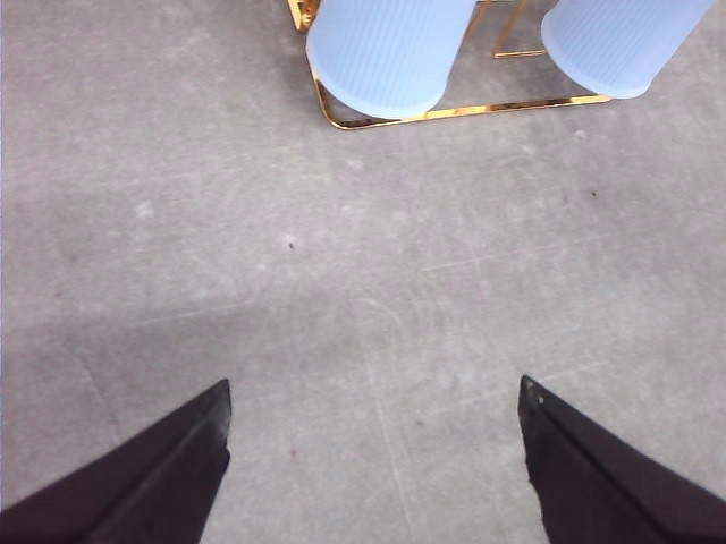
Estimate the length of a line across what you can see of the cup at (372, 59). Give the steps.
Real size ≈ 8.1 cm
Endpoints: (309, 59), (455, 59)
Size in pixels = 455 − 309 = 146 px
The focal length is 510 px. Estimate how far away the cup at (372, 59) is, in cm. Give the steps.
Depth = focal length × real size / size in pixels = 510 × 8.1 / 146 = 28.3 cm
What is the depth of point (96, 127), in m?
0.29
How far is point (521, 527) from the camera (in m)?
0.28
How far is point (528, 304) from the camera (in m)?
0.33
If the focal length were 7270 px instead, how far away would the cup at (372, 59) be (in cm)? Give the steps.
Depth = focal length × real size / size in pixels = 7270 × 8.1 / 146 = 403.3 cm
